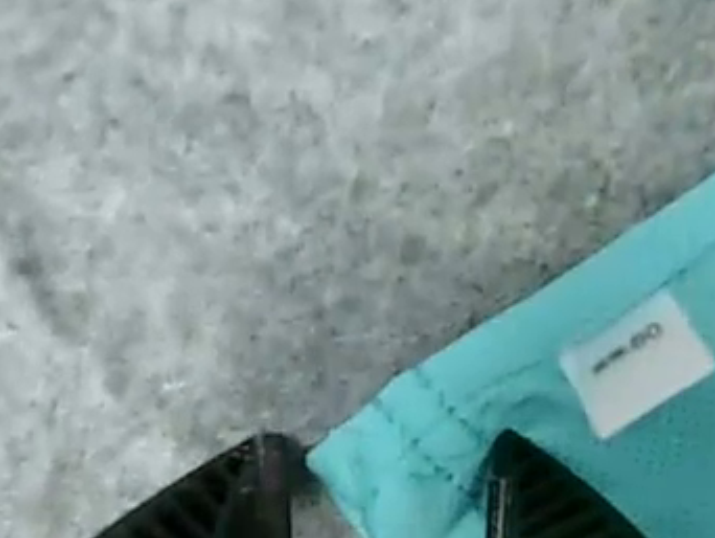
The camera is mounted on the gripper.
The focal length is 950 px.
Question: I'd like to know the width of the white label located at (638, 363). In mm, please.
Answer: 16 mm

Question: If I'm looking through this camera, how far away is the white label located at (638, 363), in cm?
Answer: 12.2 cm

